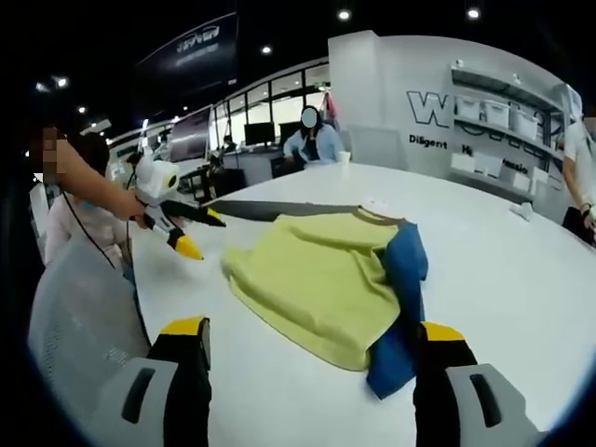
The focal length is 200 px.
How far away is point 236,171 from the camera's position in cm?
248.4

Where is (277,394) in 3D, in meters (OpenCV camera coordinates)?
(-0.030, 0.152, 0.138)

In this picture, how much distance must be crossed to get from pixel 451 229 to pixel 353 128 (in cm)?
106.4

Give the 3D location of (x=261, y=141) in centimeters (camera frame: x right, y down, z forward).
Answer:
(-74.3, -143.2, 277.3)

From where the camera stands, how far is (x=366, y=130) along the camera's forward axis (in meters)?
1.21

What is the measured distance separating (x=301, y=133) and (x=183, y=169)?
170.9cm

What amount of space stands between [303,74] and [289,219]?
4.10m

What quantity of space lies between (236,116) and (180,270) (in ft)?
19.22

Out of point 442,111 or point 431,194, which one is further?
point 442,111

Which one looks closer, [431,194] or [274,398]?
[274,398]

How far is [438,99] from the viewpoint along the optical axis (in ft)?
5.40

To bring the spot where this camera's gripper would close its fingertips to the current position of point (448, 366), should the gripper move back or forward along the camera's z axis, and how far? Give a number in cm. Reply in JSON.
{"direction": "back", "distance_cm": 7.2}

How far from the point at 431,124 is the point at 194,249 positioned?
108.19 inches

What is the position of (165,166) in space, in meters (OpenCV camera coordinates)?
(-0.235, -0.109, 0.246)

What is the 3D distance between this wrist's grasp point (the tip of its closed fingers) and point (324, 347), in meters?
0.09

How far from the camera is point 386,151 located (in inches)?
49.05

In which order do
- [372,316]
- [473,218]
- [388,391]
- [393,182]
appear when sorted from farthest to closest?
1. [393,182]
2. [473,218]
3. [372,316]
4. [388,391]

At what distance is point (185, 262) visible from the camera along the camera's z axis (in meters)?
0.33

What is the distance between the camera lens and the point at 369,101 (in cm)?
209.9

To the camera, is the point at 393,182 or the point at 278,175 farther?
the point at 278,175

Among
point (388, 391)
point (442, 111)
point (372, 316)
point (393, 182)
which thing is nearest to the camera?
point (388, 391)

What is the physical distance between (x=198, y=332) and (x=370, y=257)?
27.1 centimetres

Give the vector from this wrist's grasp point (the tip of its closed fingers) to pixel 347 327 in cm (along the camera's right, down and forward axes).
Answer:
(2.9, 4.3, 5.8)

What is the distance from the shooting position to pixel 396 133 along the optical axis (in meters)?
1.25

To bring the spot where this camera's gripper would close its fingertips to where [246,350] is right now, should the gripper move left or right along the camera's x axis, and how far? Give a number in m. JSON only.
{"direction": "left", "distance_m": 0.080}

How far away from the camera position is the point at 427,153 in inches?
81.37

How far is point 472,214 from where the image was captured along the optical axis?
18.06 inches
